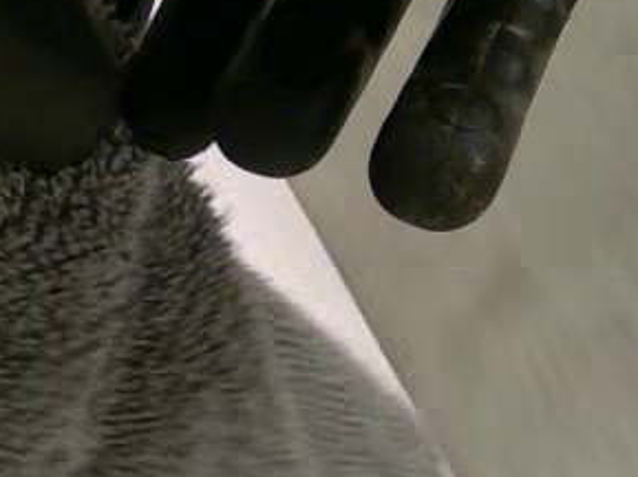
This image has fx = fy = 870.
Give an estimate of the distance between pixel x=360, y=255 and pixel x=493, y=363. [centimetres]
12.8
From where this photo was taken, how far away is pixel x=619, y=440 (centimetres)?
60.8
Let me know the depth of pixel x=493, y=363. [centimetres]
64.8
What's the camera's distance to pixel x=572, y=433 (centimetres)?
62.0
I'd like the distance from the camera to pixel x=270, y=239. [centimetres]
65.5
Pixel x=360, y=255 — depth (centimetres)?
70.1
